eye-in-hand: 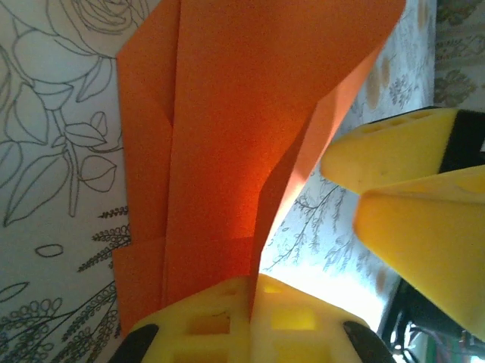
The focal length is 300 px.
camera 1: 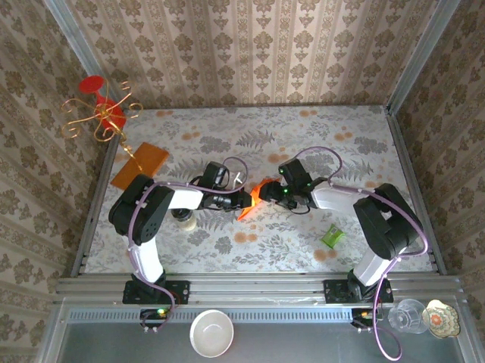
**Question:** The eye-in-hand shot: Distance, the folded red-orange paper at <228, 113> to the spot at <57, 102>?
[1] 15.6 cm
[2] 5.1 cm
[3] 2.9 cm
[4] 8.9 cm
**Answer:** 2

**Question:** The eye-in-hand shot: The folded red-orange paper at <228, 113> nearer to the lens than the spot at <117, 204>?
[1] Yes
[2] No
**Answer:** 2

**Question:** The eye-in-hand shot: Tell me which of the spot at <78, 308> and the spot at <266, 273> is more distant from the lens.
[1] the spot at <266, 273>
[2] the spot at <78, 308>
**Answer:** 1

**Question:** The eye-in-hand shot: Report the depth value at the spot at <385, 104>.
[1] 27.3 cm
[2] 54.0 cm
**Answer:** 1

